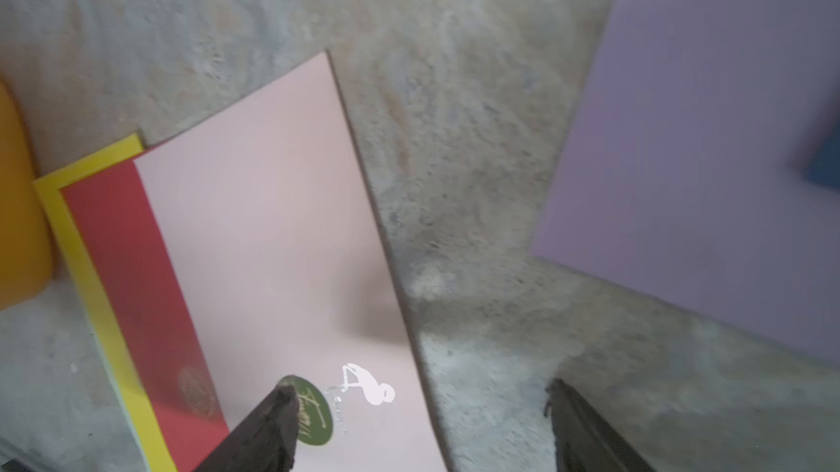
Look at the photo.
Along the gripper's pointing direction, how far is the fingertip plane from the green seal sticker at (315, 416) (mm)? 28 millimetres
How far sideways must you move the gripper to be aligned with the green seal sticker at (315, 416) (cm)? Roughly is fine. 5 centimetres left
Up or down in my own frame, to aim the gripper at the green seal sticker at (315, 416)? down
